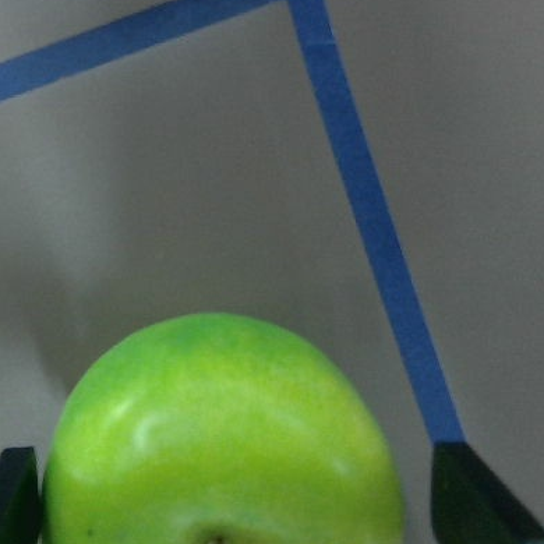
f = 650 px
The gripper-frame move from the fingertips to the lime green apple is 0.6 cm to the left, 1.5 cm up and 2.3 cm back.
